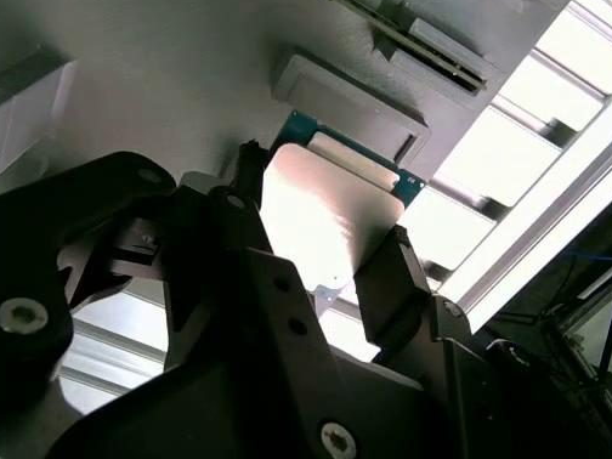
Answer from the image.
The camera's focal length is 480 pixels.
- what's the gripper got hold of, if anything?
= It appears to be holding a flat, pale, shiny plate-like part with a teal circuit-board edge between its fingers.
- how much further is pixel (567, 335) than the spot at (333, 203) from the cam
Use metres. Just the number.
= 1.091
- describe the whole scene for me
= A black gripper with visible screws reaches over a grey surface, with a shiny pale part and a teal board edge between its fingers. Grey rectangular pieces are on the surface nearby. Bright, slatted metal-looking strips run along the right and show at the lower left, with a dark cluttered area at the far right.
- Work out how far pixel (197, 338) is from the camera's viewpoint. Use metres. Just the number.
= 0.095
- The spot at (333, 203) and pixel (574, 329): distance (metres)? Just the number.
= 1.289
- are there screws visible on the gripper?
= Yes, several.
